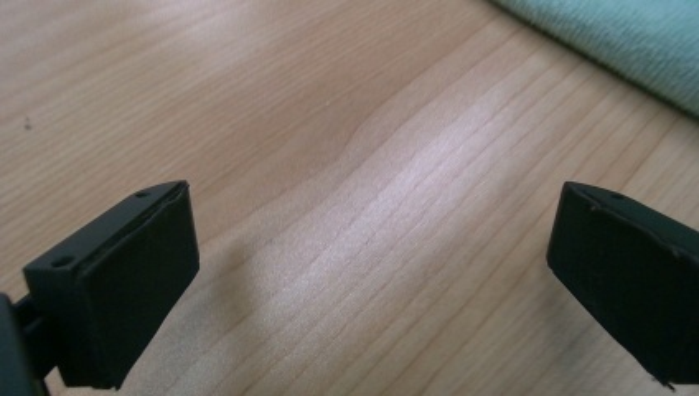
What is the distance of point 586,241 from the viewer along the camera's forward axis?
0.075 meters

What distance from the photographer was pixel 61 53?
0.481ft

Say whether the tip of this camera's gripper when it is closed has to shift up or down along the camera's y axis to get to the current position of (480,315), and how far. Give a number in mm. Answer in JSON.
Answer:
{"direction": "down", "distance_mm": 31}

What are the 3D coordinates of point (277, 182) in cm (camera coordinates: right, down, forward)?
(-2.4, -0.5, 11.9)

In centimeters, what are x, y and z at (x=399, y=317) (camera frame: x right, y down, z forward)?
(1.4, 3.4, 10.1)

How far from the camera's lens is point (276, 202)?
0.116 meters

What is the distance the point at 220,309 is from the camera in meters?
0.104

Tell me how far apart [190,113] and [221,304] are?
0.235ft

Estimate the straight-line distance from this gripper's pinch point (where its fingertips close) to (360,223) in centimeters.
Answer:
0.9

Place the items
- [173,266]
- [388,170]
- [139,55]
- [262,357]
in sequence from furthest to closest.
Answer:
1. [139,55]
2. [388,170]
3. [262,357]
4. [173,266]

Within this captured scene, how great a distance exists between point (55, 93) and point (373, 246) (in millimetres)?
137

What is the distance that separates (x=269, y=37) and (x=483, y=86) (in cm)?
8.7

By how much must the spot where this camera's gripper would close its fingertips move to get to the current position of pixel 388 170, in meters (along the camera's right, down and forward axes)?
(0.003, -0.011, 0.008)

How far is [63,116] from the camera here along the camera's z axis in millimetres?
133

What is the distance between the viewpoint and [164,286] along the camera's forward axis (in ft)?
0.241

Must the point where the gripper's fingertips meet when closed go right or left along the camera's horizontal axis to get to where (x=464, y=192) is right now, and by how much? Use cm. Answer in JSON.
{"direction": "right", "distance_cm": 2.7}

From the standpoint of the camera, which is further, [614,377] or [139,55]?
[139,55]

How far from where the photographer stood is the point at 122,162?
124mm

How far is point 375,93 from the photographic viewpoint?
0.435 ft

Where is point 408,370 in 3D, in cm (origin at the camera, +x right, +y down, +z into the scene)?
(1.6, 4.6, 9.6)

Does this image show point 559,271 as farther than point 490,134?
No

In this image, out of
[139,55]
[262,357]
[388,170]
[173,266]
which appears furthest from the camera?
[139,55]

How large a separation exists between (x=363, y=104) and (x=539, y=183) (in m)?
0.066

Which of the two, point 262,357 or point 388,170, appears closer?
point 262,357

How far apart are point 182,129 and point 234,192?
34 mm

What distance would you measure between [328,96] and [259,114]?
0.086ft

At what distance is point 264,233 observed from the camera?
113 mm
